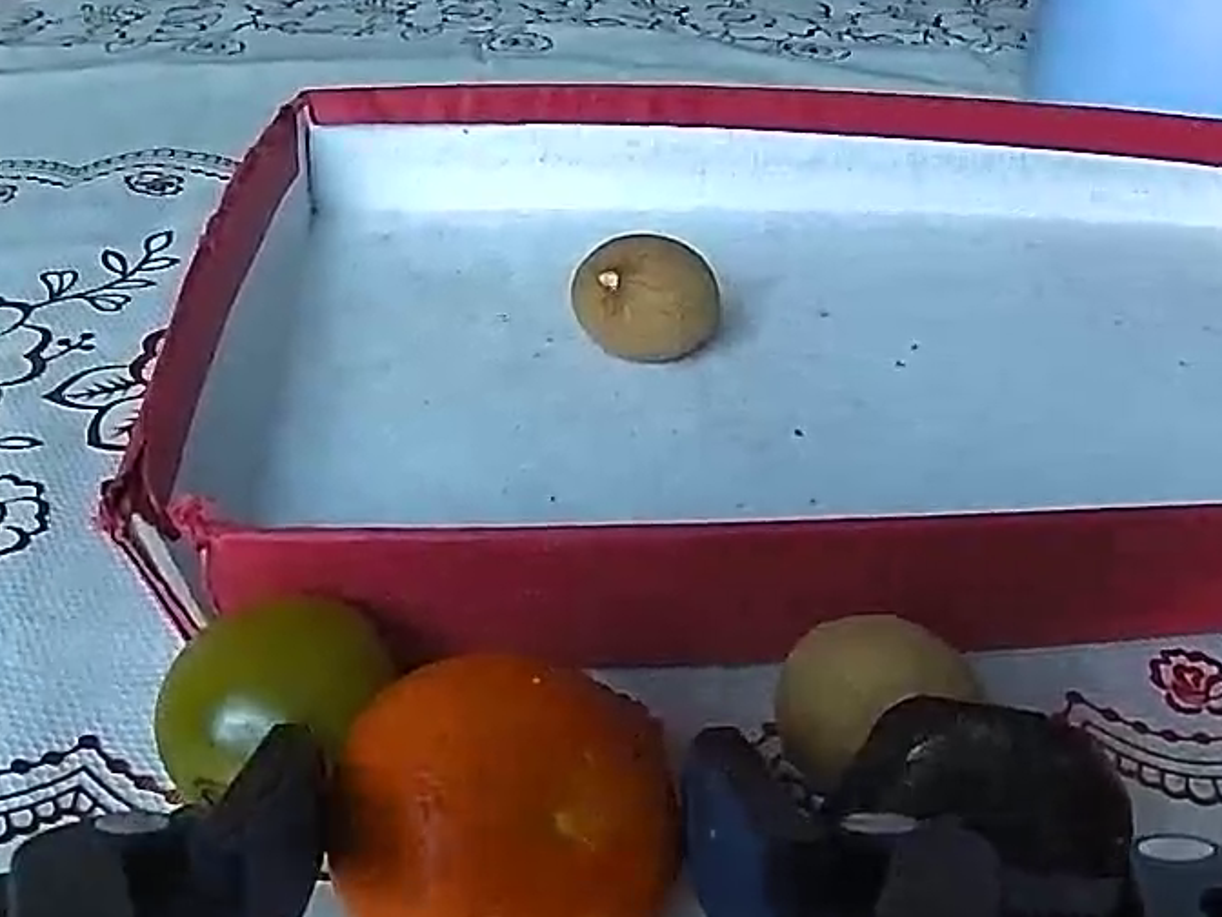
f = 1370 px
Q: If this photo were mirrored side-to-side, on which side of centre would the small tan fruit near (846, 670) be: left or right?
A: left
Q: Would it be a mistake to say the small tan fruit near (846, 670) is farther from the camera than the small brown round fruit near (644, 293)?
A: yes
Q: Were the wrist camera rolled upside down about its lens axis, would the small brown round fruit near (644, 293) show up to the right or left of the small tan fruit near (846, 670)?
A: right
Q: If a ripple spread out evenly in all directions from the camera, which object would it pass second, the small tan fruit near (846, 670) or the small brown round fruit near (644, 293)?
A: the small brown round fruit
